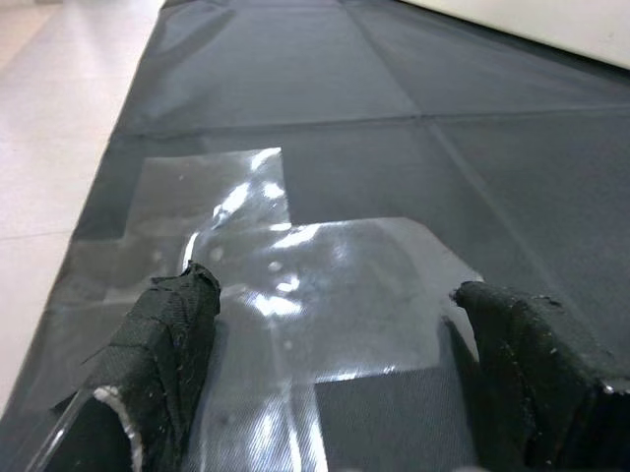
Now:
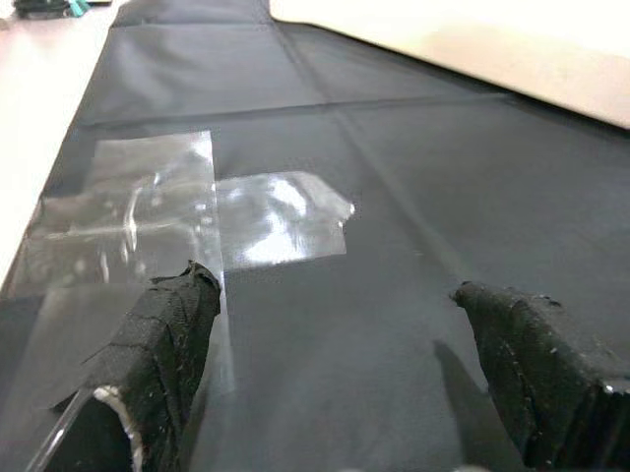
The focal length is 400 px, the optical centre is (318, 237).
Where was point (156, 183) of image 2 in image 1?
[216, 225]
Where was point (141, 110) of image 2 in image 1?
[195, 117]
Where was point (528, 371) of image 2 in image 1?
on the gripper
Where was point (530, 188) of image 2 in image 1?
out of view
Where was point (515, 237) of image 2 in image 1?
out of view
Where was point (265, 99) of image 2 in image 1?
[343, 107]
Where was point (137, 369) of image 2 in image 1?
on the gripper
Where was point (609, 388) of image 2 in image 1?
on the gripper
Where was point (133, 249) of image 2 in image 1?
hidden
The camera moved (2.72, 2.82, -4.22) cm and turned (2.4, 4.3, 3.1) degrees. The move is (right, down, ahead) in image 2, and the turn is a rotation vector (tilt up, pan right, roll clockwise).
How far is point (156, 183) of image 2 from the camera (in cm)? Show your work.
In image 1: (216, 225)
Lens distortion: small
Corrected for the turn = (216, 225) rotated by (-2.4, -4.3, -3.1) degrees = (183, 248)
Parallax in y = 248 - 183 = 65 px
Pixels from centre = 248 - 237 = 11 px
Depth = (focal length * move down - pixels from centre * move ahead) / parallax = (400 * 2.82 - 11 * (-4.22)) / 65 = (1128 - (-46.42)) / 65 = 1174.42 / 65 = 18.1 cm
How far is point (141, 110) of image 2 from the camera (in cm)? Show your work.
In image 1: (195, 117)
Lens distortion: small
Corrected for the turn = (195, 117) rotated by (-2.4, -4.3, -3.1) degrees = (157, 140)
Parallax in y = 140 - 110 = 30 px
Pixels from centre = 140 - 237 = -97 px
Depth = (focal length * move down - pixels from centre * move ahead) / parallax = (400 * 2.82 - (-97) * (-4.22)) / 30 = (1128 - 409.34) / 30 = 718.66 / 30 = 24.0 cm
